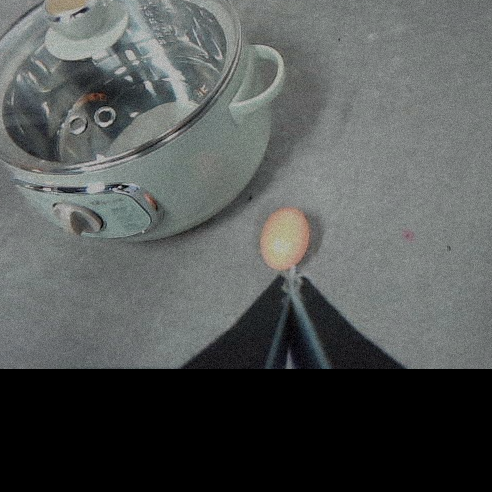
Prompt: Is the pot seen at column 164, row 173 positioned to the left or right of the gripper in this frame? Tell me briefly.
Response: Hmm, left.

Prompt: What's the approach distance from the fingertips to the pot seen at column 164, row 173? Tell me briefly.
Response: Estimated 23 cm.

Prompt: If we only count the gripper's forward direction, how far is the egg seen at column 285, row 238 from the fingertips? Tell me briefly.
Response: 24 cm along the approach axis.

